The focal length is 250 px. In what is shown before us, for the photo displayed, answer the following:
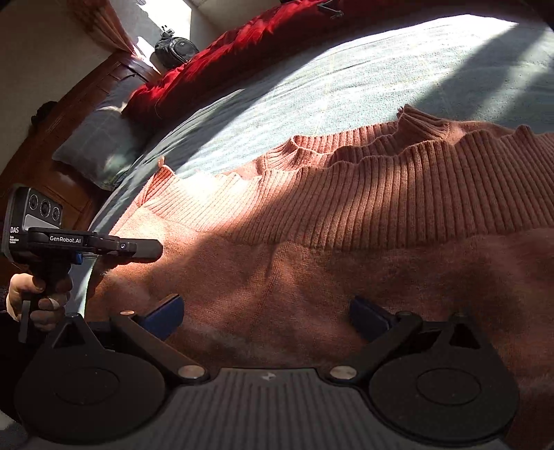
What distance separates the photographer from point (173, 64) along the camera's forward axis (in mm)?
1405

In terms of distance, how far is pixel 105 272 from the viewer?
0.22 m

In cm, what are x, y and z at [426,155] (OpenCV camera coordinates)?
(11.5, -6.0, 15.5)

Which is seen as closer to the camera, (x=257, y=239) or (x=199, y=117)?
(x=257, y=239)

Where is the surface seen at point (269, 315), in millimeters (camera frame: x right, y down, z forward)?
(1, 50, 164)

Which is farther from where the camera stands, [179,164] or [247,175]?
[179,164]

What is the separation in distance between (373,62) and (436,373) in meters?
0.42

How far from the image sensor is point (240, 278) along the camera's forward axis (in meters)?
0.20

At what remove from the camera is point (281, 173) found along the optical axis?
25.0 cm

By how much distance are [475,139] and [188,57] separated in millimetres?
1909

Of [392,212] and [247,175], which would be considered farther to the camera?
[247,175]

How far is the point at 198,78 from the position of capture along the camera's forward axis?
0.75 m

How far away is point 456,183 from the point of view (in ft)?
0.43

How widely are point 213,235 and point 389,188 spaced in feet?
0.51

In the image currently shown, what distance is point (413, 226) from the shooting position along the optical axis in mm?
138

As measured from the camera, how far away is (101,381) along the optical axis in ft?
0.15

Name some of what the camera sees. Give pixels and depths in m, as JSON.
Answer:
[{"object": "bed", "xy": [346, 79], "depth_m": 0.326}]

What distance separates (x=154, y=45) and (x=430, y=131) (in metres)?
2.05
